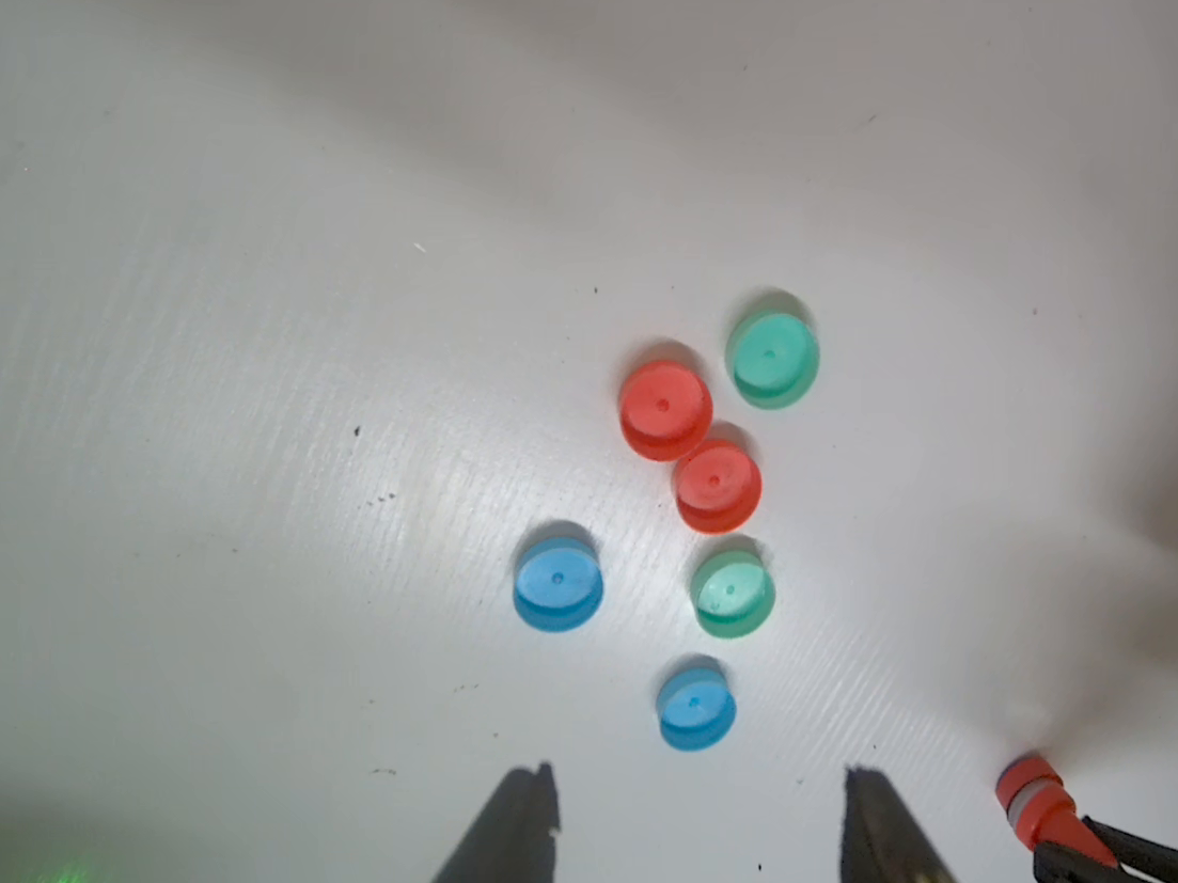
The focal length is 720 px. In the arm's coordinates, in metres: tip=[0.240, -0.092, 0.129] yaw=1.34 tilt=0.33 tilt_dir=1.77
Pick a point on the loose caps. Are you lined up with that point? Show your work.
Loose caps: at (712, 485)
Where the gripper would land: (569, 456)
Error right in the picture ~ 0.041 m
Error up in the picture ~ -0.012 m
Picture right, in the arm's axes = (cos(yaw), sin(yaw)) = (cos(1.34), sin(1.34)) = (0.229, 0.973)
Picture up, in the arm's axes = (-sin(yaw), cos(yaw)) = (-0.973, 0.229)
Move = error right * picture right + error up * picture up = 0.041 * (0.229, 0.973) + (-0.012) * (-0.973, 0.229) = (0.021, 0.037) m
New position = tip + move = (0.240, -0.092) + (0.021, 0.037) = (0.261, -0.055) m
Length of the move = sqrt(0.021**2 + 0.037**2) = 0.043 m
Lined up (within 0.02 m)? 0.043 >= 0.02, so no
